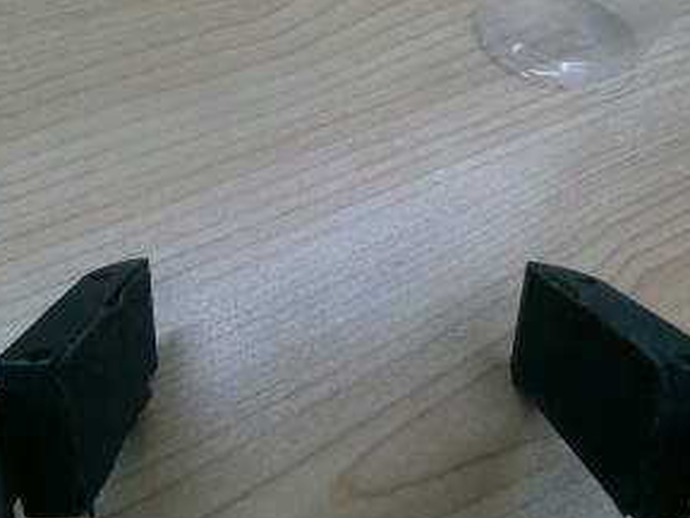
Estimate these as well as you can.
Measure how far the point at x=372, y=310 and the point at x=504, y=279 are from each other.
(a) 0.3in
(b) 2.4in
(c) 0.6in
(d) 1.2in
(d) 1.2in
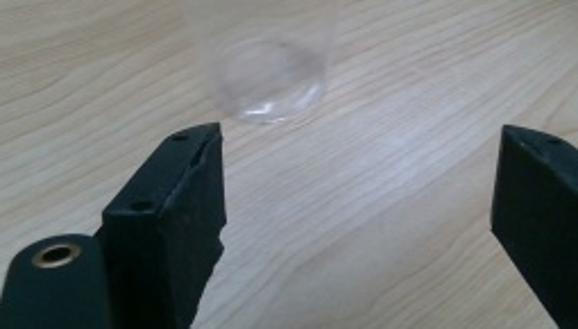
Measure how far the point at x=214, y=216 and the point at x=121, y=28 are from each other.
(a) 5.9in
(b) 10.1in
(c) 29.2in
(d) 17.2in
(a) 5.9in
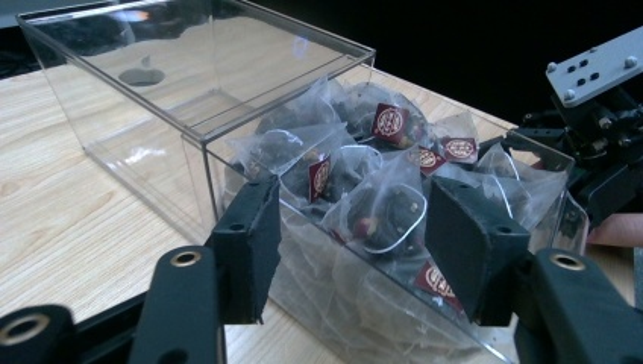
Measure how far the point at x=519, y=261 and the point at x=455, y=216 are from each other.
0.7in
